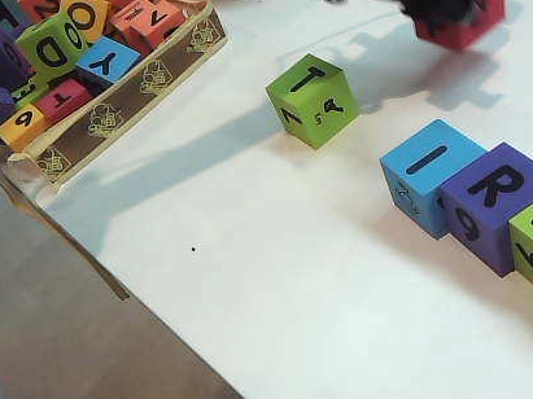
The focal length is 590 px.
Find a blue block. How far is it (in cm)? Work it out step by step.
Pixel: (436, 153)
Edges: (403, 211), (457, 131)
Size in pixels = sqrt((457 - 403)^2 + (211 - 131)^2) = 97 px
Actual size: about 6.6 cm
Distance from the camera = focal length * actual size / size in pixels = 590 * 6.6 / 97 = 40.1 cm
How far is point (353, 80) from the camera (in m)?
0.552
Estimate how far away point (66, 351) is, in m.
1.582
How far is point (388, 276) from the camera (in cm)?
40.8
